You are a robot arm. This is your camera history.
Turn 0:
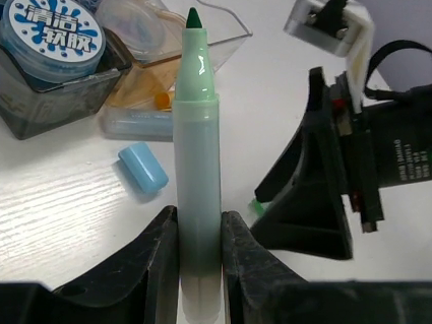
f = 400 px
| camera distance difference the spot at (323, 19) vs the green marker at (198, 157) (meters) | 0.099 |
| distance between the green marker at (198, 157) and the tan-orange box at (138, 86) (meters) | 0.229 |
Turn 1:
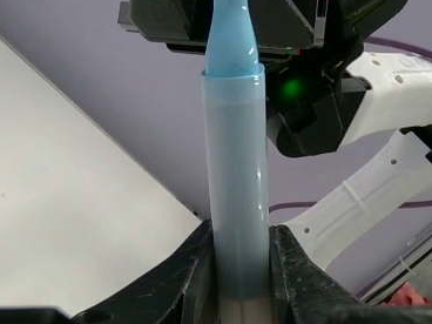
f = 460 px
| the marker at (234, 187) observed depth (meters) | 0.106 |
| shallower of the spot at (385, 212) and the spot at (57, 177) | spot at (385, 212) |
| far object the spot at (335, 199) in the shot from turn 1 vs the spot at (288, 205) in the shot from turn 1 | spot at (288, 205) in the shot from turn 1 |
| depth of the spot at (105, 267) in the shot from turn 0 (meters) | 0.088 |
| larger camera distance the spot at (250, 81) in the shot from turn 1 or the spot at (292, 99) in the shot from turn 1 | spot at (292, 99) in the shot from turn 1 |
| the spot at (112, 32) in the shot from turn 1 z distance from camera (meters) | 0.784 |
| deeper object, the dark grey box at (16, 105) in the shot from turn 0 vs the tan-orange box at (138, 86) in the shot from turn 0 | tan-orange box |
